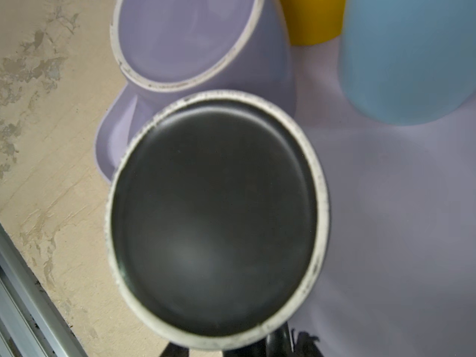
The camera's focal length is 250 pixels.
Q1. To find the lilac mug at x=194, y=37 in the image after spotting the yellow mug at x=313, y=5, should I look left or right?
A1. Left

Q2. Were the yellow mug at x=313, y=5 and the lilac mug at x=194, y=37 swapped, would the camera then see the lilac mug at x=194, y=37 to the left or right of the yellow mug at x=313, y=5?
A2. Right

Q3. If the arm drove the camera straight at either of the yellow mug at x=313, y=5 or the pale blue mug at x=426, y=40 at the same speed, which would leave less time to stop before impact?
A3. The pale blue mug

